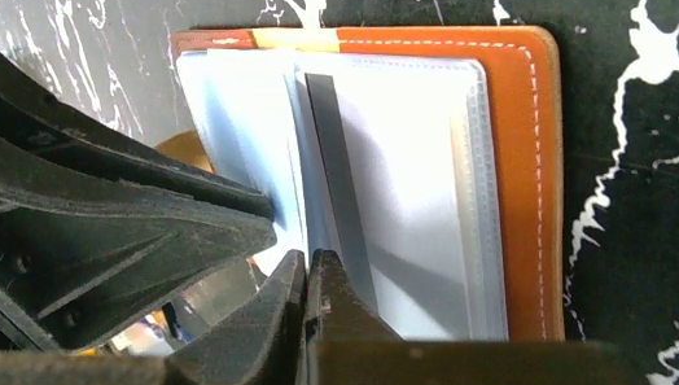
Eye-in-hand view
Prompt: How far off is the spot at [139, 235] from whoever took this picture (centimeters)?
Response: Its depth is about 17.3 centimeters.

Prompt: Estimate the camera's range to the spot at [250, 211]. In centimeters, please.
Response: Around 19.6 centimeters.

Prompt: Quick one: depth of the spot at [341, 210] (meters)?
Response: Looks like 0.166 meters.

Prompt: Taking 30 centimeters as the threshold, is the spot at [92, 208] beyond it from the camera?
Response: No.

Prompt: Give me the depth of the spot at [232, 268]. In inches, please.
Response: Maybe 11.8 inches.

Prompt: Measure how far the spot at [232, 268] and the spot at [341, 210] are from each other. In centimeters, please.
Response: Just about 15.0 centimeters.

